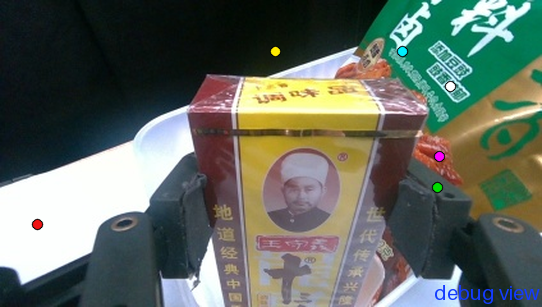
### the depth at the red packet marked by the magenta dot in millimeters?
131

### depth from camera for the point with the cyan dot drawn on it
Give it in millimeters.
164

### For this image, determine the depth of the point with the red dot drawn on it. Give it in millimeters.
239

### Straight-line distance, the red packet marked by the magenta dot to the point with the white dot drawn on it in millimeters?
36

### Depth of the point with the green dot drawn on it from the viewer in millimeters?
72

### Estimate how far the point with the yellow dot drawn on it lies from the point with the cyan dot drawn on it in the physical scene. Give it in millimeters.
1150

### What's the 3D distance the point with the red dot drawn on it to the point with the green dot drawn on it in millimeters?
301

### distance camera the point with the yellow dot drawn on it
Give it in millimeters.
1243

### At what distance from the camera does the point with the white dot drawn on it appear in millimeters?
137

